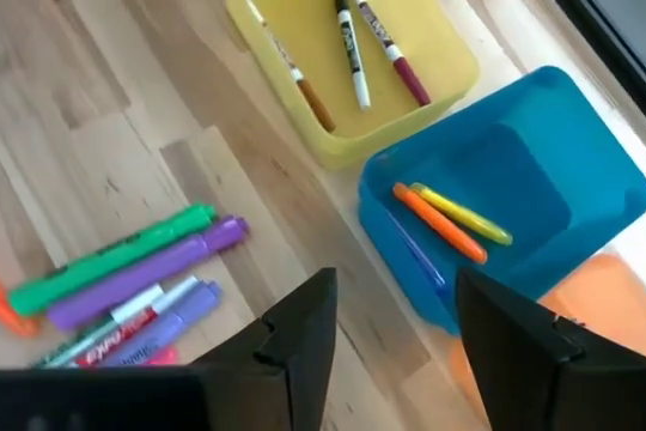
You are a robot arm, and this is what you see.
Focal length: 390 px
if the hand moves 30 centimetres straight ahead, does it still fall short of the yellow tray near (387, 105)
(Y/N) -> N
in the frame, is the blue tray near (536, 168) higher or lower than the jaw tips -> In the frame, the blue tray near (536, 168) appears higher than the jaw tips.
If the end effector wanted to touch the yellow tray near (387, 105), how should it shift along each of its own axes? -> Move the gripper 0.3 inches to the right, 1.0 inches up and 9.4 inches forward.
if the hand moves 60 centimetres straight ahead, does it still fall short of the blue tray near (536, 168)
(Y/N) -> N
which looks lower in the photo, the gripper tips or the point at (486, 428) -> In the photo, the point at (486, 428) appears lower than the gripper tips.
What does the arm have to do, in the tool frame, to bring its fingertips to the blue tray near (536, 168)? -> The TCP reaches the blue tray near (536, 168) after a tool-frame translation of 5.4 inches to the right, 1.0 inches down and 9.3 inches forward.
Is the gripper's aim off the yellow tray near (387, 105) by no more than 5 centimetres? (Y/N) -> Y
